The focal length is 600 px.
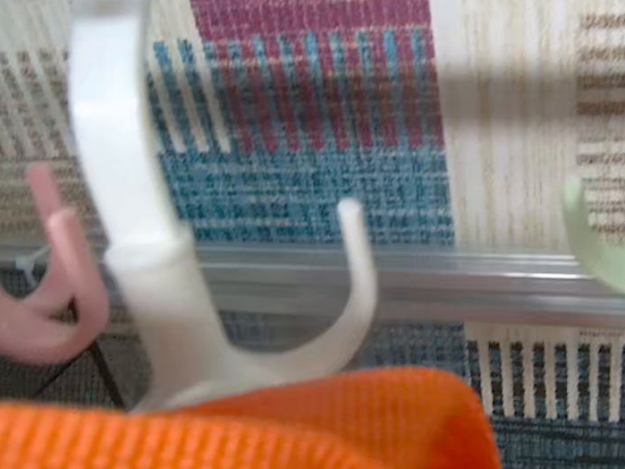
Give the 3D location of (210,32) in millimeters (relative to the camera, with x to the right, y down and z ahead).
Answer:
(-51, -104, 368)

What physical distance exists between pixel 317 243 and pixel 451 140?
11.1 centimetres

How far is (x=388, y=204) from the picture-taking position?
0.376 m

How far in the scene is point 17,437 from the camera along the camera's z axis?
5.9 cm

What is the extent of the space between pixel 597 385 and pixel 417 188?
0.176 m

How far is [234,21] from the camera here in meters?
0.359

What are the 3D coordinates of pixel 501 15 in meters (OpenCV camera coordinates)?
(0.097, -0.105, 0.299)

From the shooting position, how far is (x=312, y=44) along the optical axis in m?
0.347

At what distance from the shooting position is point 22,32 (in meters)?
0.416

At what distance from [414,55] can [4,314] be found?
0.230 m

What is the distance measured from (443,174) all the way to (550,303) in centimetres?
9.6

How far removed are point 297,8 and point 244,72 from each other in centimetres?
4.9

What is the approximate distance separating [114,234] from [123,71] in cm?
2.9

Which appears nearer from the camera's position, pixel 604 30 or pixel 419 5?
pixel 604 30

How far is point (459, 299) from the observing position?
333 millimetres

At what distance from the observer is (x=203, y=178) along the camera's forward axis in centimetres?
41.7

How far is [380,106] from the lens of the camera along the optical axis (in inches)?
13.69

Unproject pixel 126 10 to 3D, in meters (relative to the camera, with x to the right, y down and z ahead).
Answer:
(-0.031, -0.037, 0.123)

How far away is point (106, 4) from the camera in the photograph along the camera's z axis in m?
0.123
